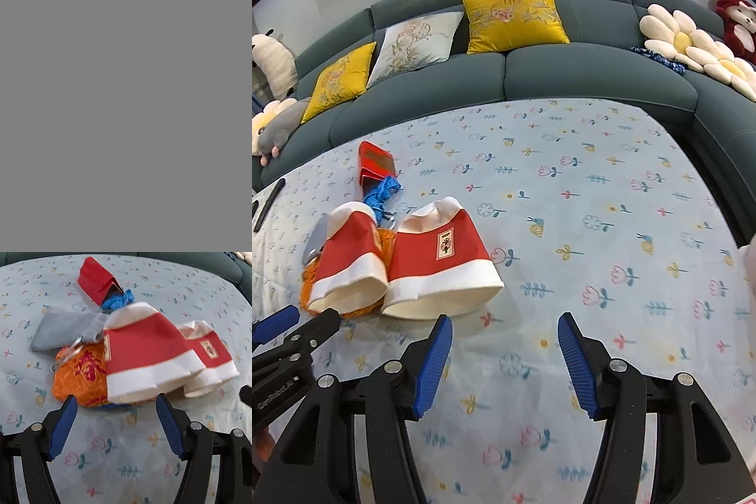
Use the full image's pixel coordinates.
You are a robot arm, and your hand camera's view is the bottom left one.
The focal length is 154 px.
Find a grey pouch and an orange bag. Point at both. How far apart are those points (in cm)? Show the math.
Grey pouch: at (67, 329), depth ≈ 17.5 cm
Orange bag: at (82, 378), depth ≈ 13.9 cm
Offset across the image ≈ 5.7 cm
Depth offset = 17.5 - 13.9 = 3.6 cm
Total distance = sqrt(offset across the image^2 + depth offset^2) = sqrt(5.7^2 + 3.6^2) = 6.7 cm
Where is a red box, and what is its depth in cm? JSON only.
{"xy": [97, 280], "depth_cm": 21.2}
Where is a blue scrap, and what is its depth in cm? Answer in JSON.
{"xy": [117, 301], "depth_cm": 20.6}
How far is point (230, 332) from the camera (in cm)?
22.3
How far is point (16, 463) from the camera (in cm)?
10.4
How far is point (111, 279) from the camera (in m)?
0.198
